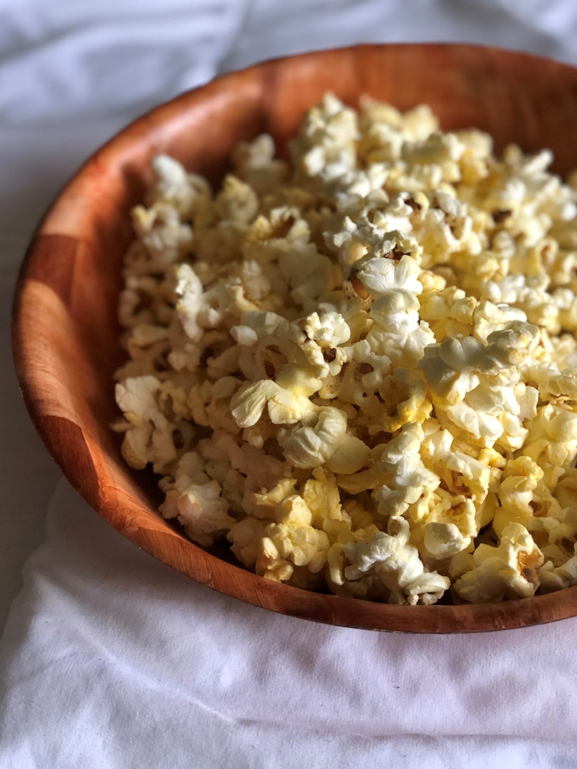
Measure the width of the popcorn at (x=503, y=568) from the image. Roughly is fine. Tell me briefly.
About 1 inch across.
